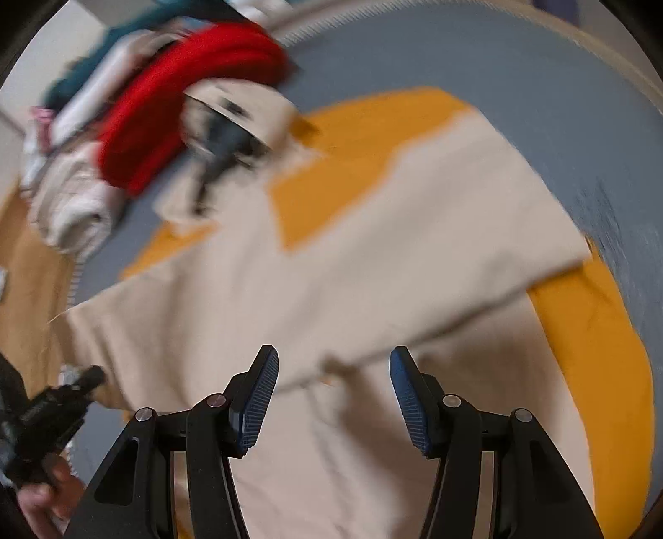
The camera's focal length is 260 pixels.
Prompt: Which is farther out, pixel (309,421) or pixel (246,434)?
Response: pixel (309,421)

Prompt: Which of pixel (367,239) and pixel (227,209) is the camera farther from?
Response: pixel (227,209)

Prompt: What's the length of the vector from pixel (281,209) to pixel (367,239)?
Response: 111 millimetres

Prompt: I want to know how far pixel (281,209) is from the camera.
Response: 264 millimetres

